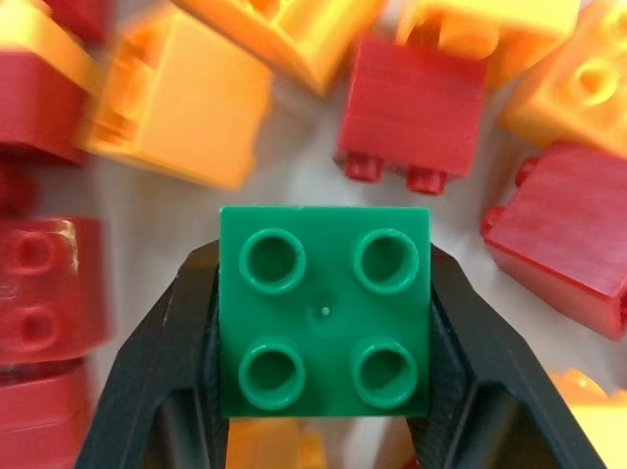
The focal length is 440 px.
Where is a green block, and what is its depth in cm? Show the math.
Position in the image: (325, 285)
Edges: (219, 311), (429, 311)
Size in the image = 429 - 219 = 210 px
Physical size: about 3.3 cm
Depth = focal length * physical size / size in the image = 440 * 3.3 / 210 = 6.9 cm
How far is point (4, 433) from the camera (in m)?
0.09
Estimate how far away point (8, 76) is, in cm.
8.3
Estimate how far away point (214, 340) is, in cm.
6.6
